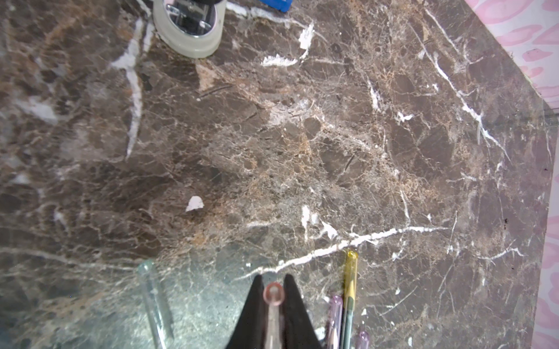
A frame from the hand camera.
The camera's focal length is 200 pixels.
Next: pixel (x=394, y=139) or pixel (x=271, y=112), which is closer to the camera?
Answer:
Pixel (x=271, y=112).
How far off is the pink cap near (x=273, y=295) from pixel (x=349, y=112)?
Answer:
15.4 cm.
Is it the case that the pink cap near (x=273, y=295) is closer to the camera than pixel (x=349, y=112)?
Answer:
Yes.
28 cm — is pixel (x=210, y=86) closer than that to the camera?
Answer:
Yes.
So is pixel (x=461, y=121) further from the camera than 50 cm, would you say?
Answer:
No.
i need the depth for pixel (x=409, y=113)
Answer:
21.3 cm.
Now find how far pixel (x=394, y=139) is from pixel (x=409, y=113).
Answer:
3.7 cm.
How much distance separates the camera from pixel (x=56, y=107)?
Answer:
9.5 cm.
